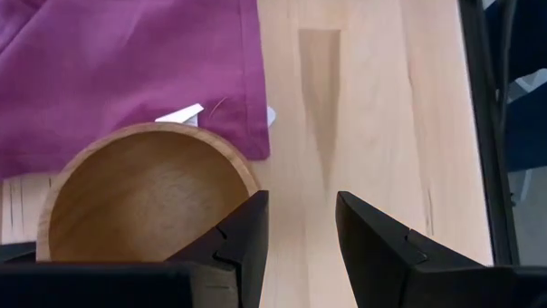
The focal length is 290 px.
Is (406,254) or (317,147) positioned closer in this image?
(406,254)

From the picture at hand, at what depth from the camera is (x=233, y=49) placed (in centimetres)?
19.0

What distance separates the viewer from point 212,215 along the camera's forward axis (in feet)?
0.558

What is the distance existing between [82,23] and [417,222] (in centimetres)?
25.4

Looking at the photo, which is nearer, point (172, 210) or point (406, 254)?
point (406, 254)

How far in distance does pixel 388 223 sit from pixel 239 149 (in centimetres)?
12.1

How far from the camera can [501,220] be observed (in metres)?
0.216

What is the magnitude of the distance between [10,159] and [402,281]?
20.7cm

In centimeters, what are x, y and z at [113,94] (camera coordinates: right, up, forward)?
(-9.8, 3.6, 18.1)

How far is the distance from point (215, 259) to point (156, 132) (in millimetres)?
93

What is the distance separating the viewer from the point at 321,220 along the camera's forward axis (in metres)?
0.196

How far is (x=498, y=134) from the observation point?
0.221 meters

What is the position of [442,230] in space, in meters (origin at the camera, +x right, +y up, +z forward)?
(0.124, -0.056, 0.210)

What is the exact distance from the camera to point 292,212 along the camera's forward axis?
0.193 m

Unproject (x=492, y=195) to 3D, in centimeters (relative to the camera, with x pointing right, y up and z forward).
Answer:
(16.6, -3.1, 21.6)

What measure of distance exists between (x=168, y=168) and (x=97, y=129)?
0.056 meters

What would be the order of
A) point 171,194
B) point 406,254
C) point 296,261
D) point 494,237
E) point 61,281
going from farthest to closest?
point 494,237 > point 296,261 > point 171,194 > point 406,254 > point 61,281

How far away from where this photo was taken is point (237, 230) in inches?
2.87

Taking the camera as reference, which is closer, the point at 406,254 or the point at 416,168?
the point at 406,254

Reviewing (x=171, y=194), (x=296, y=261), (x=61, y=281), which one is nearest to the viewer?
(x=61, y=281)

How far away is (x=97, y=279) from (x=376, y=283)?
0.062 meters

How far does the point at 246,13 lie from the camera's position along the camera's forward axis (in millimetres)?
194

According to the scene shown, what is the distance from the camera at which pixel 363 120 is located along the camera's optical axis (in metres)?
0.207
